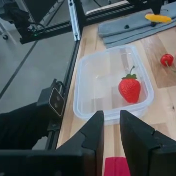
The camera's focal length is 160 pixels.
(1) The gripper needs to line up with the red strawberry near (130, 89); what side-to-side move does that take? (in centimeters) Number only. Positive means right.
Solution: 4.6
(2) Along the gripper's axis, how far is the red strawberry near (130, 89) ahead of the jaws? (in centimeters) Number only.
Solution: 15.5
